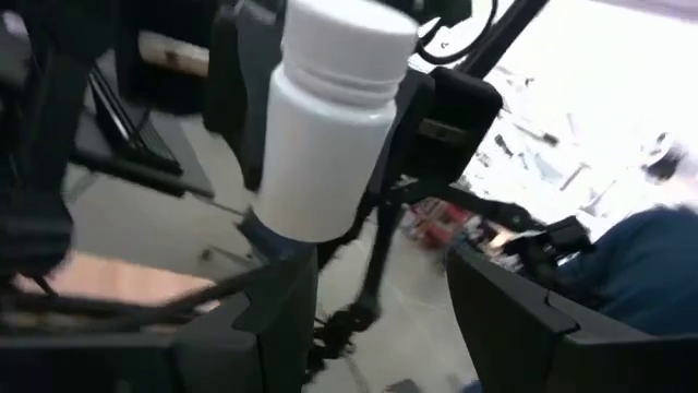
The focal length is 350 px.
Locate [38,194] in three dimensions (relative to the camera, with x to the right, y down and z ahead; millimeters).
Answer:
(-317, -5, 353)

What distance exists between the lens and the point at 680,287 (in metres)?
0.521

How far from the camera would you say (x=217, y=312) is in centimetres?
6.5

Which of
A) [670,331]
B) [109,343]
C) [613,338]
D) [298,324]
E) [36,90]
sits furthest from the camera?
[670,331]

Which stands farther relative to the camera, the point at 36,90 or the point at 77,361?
the point at 36,90

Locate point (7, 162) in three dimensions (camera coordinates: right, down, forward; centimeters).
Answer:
(-33.1, -3.6, 33.6)

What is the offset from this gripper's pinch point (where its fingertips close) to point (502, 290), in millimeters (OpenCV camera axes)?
(22, 0, -35)

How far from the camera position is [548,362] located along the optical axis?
6.0 cm

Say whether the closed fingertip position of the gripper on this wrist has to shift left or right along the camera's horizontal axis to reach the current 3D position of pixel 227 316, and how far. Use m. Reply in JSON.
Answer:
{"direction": "left", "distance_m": 0.033}

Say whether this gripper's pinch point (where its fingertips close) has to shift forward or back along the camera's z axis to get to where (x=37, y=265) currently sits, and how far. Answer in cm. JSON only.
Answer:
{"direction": "forward", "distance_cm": 24.5}

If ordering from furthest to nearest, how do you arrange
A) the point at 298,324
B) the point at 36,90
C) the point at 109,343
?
1. the point at 36,90
2. the point at 298,324
3. the point at 109,343

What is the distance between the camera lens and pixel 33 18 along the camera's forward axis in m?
0.314

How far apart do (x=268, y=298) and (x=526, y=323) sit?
50 mm

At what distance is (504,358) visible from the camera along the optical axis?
0.242 ft

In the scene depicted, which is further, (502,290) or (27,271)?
(27,271)

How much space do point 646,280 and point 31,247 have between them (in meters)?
0.813

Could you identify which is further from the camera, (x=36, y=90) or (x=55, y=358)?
(x=36, y=90)

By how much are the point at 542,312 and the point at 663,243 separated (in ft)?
2.321

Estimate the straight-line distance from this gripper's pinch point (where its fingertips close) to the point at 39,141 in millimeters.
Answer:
402

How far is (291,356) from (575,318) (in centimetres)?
5.6

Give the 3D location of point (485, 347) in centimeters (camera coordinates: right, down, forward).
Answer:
(3.1, 3.4, 8.2)

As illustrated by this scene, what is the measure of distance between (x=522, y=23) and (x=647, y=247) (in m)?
0.435

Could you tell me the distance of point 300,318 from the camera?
0.082 metres

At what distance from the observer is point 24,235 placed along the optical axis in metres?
0.340

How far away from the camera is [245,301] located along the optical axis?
0.070 meters

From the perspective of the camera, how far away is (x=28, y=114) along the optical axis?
33.7 centimetres
